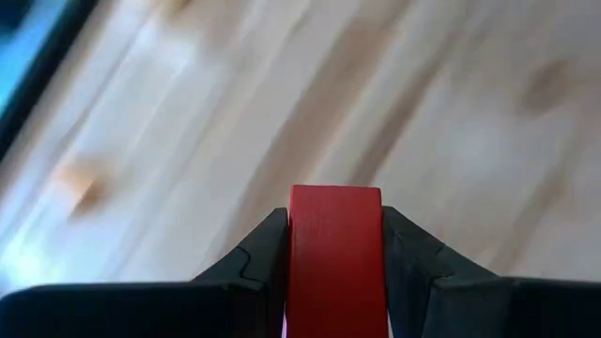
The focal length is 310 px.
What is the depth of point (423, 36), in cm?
22.5
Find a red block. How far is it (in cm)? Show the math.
Pixel: (336, 291)
Edges: (290, 261), (382, 261)
Size in pixels = 382 - 290 = 92 px
True size ≈ 2.7 cm
Distance = focal length × true size / size in pixels = 310 × 2.7 / 92 = 9.1 cm
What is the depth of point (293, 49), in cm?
26.3
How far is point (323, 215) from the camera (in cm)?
9.4
